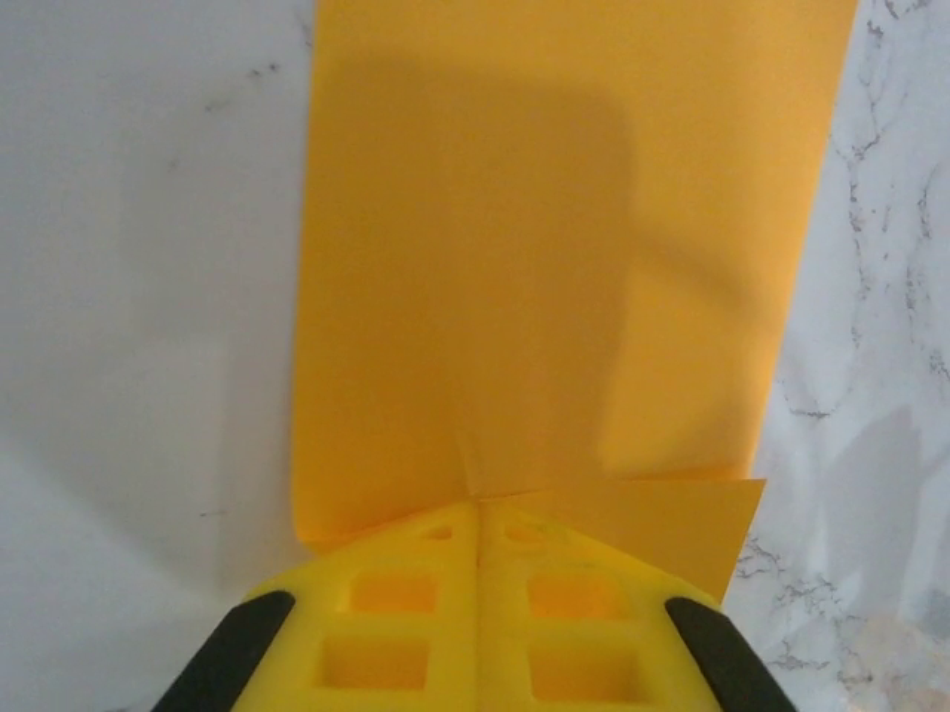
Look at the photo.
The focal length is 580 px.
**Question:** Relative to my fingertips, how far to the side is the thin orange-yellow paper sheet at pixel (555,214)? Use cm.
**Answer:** right by 1.1

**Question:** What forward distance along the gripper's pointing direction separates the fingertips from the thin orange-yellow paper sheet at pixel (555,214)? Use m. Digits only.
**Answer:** 0.020

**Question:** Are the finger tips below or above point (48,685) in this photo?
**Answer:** above

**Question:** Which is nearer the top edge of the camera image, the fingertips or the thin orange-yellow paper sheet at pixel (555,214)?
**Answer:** the thin orange-yellow paper sheet at pixel (555,214)

